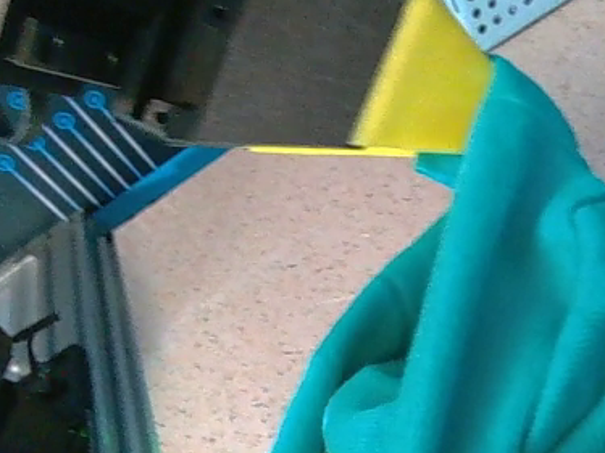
the spot at [128, 50] depth (from camera) - 14.3cm
the spot at [575, 4] camera distance - 51.7cm
depth reading for the spot at [86, 336] - 54.0cm
depth diff the spot at [531, 34] - the spot at [596, 87] - 8.1cm
depth reading for the spot at [233, 36] - 13.2cm
depth of the spot at [355, 223] - 46.8cm
